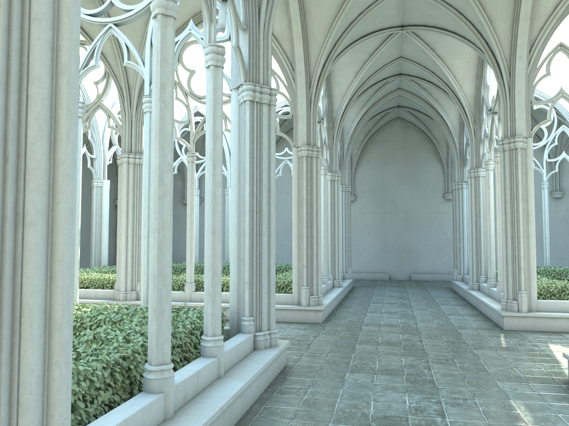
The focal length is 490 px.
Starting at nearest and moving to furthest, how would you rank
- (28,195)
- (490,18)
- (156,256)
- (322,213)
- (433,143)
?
(28,195)
(156,256)
(490,18)
(322,213)
(433,143)

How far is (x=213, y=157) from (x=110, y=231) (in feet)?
73.3

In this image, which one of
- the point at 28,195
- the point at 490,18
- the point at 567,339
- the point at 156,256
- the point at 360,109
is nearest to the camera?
the point at 28,195

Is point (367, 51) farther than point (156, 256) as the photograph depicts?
Yes

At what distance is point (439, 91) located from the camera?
1638 centimetres

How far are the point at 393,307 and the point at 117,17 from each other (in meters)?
10.0

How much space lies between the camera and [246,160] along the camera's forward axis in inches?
271

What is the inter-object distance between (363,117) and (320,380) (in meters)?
14.5

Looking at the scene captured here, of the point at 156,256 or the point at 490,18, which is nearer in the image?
the point at 156,256

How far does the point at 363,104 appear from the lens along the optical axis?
18.7m

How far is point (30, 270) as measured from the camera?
245 centimetres

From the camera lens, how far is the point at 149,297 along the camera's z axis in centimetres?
423

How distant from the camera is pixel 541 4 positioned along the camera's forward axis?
397 inches

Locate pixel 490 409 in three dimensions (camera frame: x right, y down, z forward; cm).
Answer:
(227, 216, 541)

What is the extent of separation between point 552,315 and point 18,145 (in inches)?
412

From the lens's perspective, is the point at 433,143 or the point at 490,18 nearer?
the point at 490,18

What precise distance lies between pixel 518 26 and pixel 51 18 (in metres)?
10.2

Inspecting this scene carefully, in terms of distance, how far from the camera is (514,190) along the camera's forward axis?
10.5 m

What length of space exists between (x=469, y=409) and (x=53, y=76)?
16.9 feet

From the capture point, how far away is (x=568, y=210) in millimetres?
21964

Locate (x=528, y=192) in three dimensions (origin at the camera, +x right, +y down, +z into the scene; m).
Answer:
(5.22, -0.45, 10.53)

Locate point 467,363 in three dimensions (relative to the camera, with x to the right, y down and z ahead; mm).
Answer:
(2749, 2272, 7421)

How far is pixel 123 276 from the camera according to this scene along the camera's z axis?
1226cm
